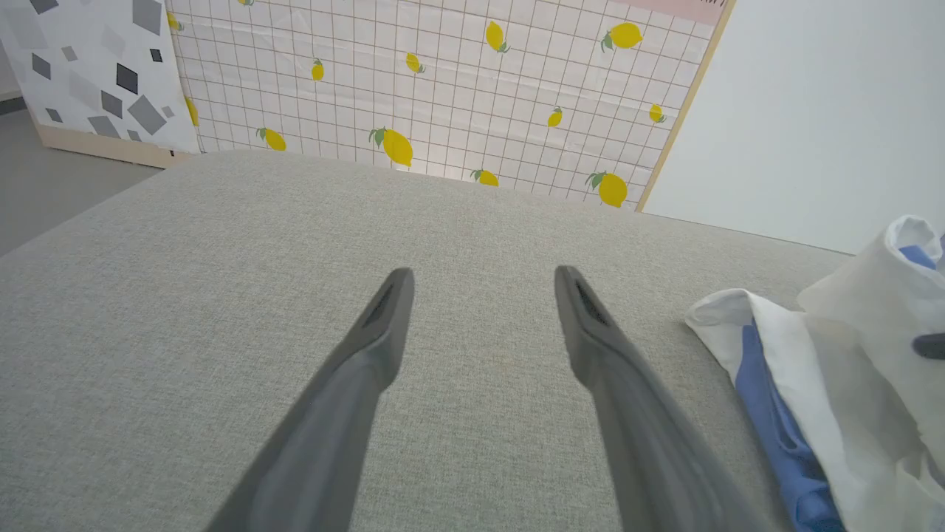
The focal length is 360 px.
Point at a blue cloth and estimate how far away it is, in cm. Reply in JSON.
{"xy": [805, 496], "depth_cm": 17.8}
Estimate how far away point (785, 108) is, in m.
0.986
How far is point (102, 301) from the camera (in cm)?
23.4
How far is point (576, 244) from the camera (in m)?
0.373
